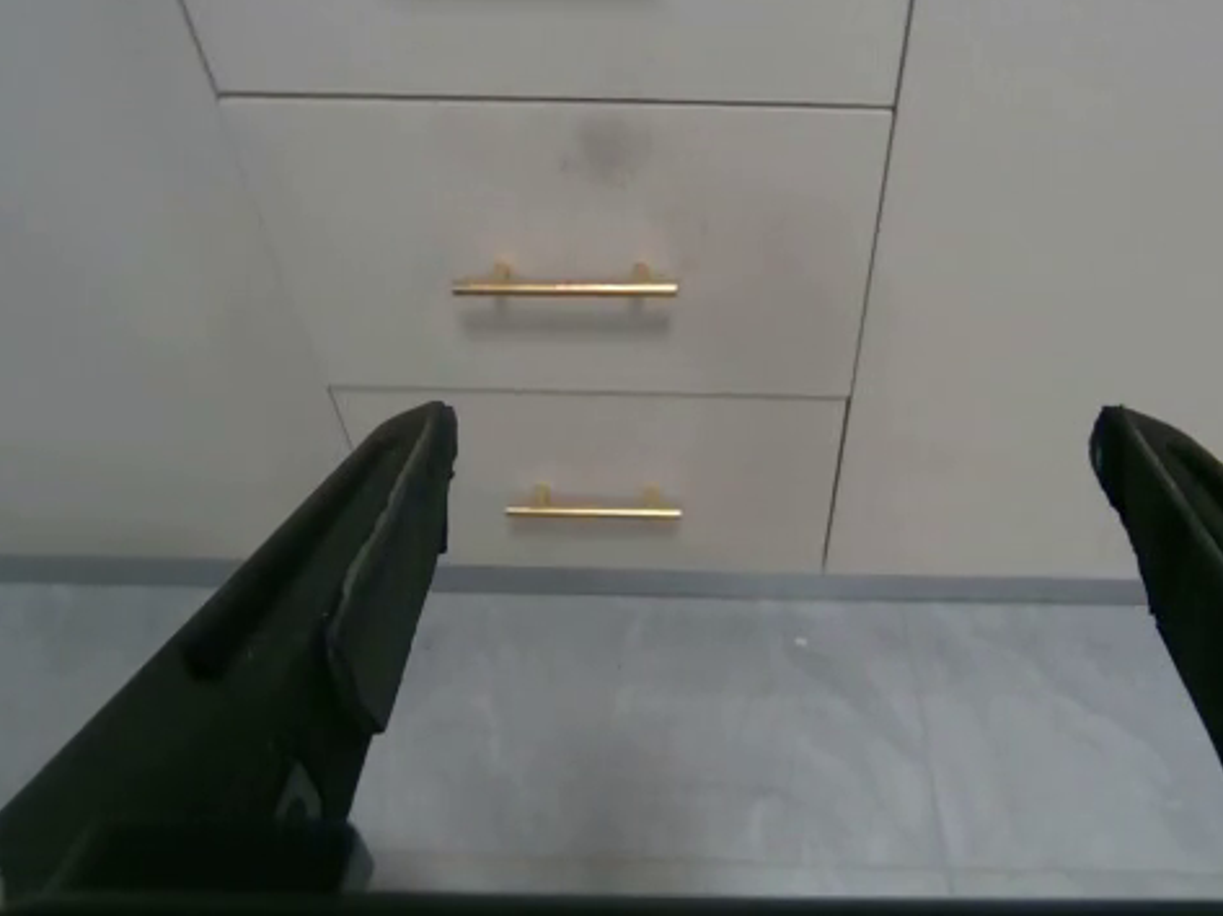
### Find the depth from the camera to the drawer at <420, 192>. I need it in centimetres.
I'd say 56.3 cm.

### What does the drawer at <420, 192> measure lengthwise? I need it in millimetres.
Roughly 417 mm at its longest.

